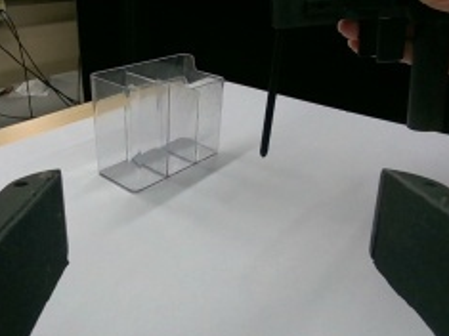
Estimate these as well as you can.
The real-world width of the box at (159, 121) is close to 5.2 in.
